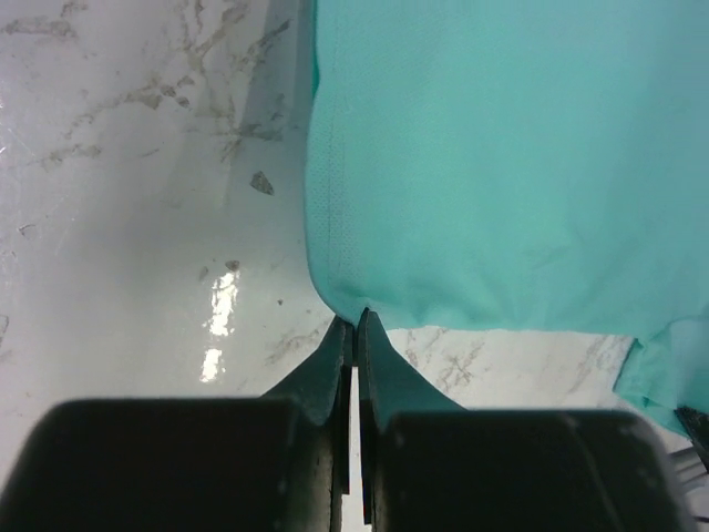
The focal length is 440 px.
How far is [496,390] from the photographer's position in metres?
0.294

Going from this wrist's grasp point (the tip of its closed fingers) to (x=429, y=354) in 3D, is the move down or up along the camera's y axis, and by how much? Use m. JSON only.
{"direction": "down", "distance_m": 0.030}

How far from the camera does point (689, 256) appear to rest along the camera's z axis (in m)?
0.348

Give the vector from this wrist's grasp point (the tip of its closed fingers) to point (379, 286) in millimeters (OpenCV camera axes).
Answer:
(10, -10, 52)

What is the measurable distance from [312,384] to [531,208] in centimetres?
19.6

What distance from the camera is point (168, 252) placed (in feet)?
0.510

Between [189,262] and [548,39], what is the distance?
19.6 centimetres

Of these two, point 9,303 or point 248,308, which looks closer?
point 9,303

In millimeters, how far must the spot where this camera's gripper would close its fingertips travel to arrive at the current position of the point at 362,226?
55

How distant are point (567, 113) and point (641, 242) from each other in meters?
0.136

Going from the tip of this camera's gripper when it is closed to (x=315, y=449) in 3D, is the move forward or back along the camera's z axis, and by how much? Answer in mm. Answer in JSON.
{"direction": "back", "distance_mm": 102}

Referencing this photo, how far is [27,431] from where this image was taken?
0.494ft

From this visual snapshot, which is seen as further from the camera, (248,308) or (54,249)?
(248,308)

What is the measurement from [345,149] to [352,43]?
3.9cm

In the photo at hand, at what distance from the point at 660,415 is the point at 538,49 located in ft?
1.263

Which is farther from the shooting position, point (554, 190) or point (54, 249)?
point (554, 190)

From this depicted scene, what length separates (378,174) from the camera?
187mm

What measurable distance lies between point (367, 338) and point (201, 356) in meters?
0.092

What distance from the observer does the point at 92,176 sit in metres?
0.136

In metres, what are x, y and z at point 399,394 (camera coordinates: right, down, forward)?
(0.007, 0.023, 0.080)

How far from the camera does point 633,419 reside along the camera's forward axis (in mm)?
33

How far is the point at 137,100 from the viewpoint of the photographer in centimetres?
13.5

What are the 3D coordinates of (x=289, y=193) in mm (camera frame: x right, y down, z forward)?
(-28, -29, 171)

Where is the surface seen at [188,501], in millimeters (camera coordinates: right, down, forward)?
(-12, 16, 30)

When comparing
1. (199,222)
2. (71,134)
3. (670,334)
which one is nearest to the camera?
(71,134)

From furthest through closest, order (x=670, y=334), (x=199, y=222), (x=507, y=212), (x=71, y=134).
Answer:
(x=670, y=334), (x=507, y=212), (x=199, y=222), (x=71, y=134)

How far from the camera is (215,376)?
18.1 cm
